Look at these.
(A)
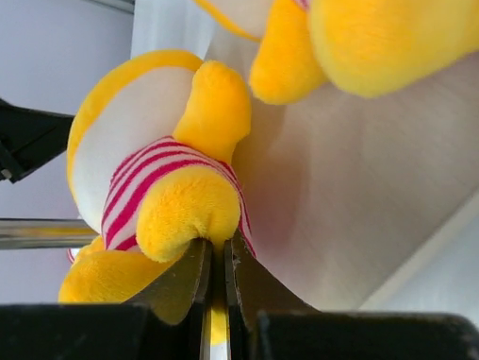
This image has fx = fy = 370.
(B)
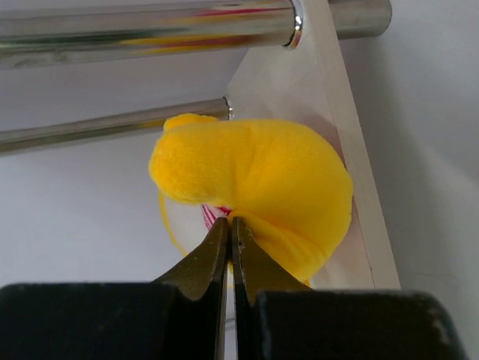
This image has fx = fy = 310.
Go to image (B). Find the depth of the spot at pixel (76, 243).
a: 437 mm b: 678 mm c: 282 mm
a: 437 mm
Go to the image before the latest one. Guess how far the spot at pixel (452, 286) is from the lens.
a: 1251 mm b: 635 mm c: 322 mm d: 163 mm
d: 163 mm
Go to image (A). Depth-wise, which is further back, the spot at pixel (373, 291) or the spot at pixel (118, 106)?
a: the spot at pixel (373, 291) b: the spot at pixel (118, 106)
b: the spot at pixel (118, 106)
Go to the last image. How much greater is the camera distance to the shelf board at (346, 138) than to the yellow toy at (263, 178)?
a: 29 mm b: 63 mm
a: 29 mm
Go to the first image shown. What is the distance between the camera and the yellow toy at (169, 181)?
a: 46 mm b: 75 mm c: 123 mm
c: 123 mm
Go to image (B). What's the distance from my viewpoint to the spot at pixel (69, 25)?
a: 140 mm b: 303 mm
a: 140 mm
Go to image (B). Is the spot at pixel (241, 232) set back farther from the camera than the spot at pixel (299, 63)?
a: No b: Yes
a: No
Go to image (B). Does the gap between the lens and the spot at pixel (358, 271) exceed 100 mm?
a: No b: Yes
b: Yes
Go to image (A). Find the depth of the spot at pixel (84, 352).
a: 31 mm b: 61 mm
a: 31 mm
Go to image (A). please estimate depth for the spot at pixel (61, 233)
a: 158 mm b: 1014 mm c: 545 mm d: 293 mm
d: 293 mm
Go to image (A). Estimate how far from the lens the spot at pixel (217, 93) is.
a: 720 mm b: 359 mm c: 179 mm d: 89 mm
c: 179 mm
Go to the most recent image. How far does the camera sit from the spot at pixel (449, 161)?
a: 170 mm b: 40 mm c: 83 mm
a: 170 mm
